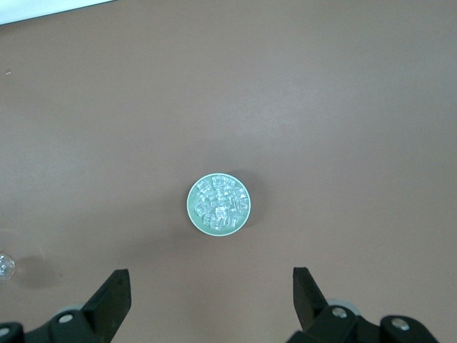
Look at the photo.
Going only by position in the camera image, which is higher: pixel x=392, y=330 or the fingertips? the fingertips
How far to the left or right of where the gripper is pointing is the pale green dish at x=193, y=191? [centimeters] 6.2 to the left
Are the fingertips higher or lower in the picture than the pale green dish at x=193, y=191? lower
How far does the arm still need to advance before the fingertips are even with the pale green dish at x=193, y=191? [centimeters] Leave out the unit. 42.4
